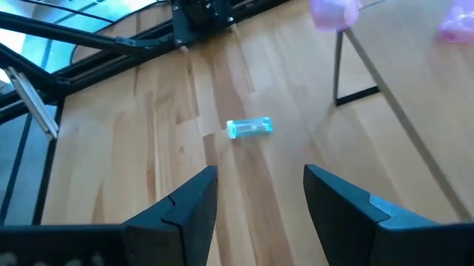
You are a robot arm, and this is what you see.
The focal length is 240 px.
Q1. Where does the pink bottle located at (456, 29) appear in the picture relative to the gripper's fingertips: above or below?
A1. above

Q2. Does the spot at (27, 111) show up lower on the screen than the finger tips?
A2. no

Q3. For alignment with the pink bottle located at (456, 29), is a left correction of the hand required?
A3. no

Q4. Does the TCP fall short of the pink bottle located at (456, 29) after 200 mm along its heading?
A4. no

